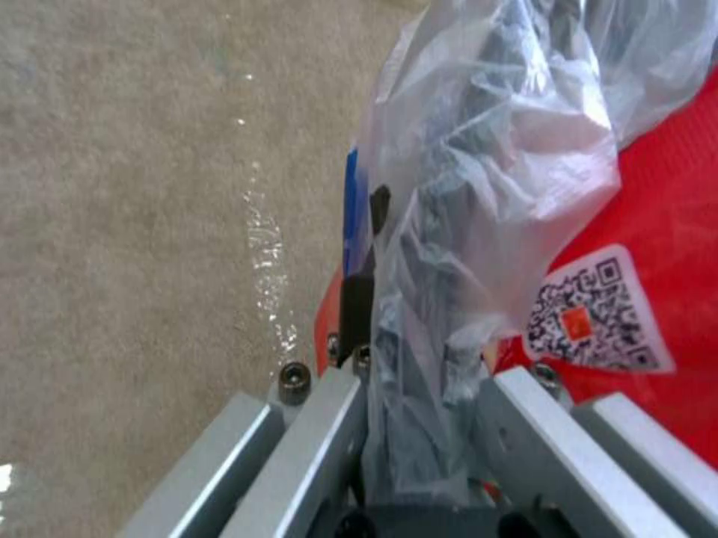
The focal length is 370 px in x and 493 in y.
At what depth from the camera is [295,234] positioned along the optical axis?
1.608 feet

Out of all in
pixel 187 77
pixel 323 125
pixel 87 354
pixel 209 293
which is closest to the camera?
pixel 87 354

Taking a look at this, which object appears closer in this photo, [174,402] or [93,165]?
[174,402]

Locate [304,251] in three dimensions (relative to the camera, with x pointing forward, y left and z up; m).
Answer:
(0.486, 0.072, 0.017)

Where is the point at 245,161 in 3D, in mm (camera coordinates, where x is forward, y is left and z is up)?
(501, 155, 110)

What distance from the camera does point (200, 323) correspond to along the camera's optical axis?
0.41 m

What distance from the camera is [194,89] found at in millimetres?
509

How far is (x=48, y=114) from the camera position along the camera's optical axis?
42.3cm

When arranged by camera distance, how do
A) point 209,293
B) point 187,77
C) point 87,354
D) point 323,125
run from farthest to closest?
point 323,125 → point 187,77 → point 209,293 → point 87,354

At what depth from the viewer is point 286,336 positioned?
0.44 m

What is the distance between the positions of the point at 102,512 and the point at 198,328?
5.88 inches

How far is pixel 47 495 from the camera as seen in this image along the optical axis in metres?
0.32

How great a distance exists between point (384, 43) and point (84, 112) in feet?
1.65

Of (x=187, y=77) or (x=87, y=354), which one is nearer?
(x=87, y=354)

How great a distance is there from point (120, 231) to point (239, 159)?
0.524 feet

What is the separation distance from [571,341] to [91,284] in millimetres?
438

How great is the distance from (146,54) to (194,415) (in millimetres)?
375

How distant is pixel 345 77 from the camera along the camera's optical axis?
24.88 inches

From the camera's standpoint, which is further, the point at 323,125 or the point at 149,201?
the point at 323,125

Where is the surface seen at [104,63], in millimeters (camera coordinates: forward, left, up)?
(469, 329, 199)

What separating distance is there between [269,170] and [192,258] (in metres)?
0.14

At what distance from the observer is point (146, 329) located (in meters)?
0.39

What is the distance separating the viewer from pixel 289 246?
48.0 centimetres
